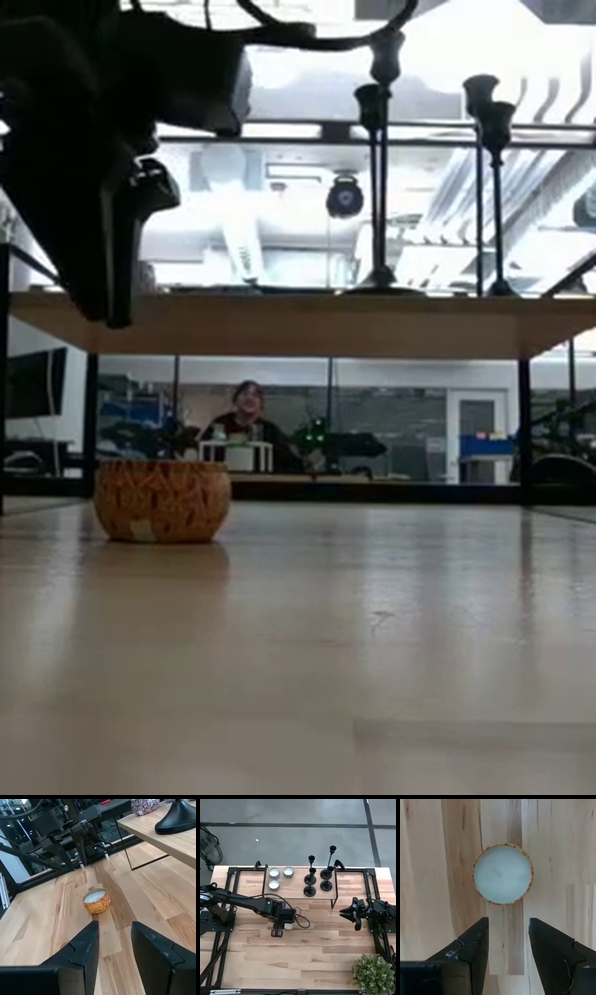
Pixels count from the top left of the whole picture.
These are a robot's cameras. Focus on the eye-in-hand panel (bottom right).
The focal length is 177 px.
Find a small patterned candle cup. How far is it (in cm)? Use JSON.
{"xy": [503, 875], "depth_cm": 17.1}
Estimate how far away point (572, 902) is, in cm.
20.5
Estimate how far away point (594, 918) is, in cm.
20.6
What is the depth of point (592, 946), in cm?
21.2
